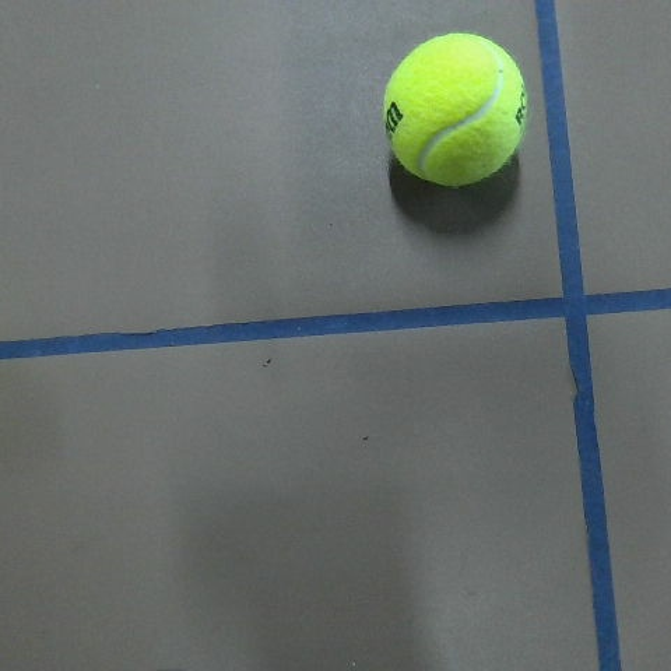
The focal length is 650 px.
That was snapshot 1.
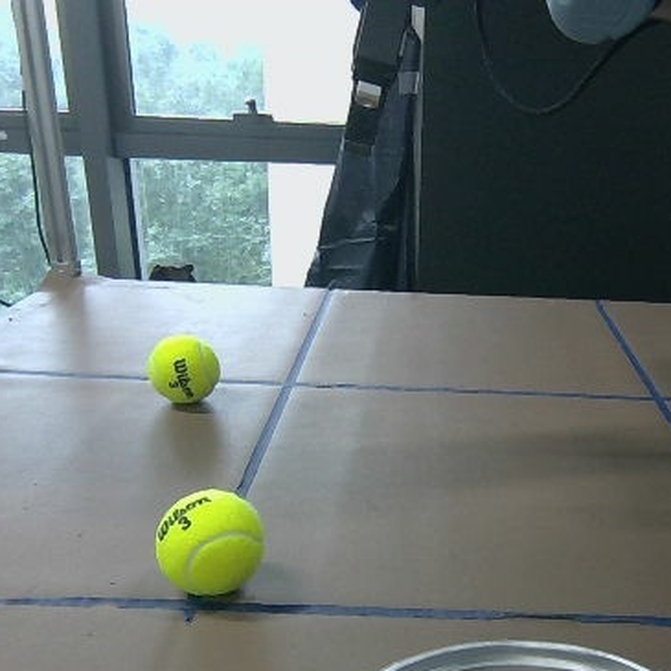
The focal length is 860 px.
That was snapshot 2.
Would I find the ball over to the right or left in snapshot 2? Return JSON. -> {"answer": "left"}
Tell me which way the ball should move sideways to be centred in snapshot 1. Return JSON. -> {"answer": "left"}
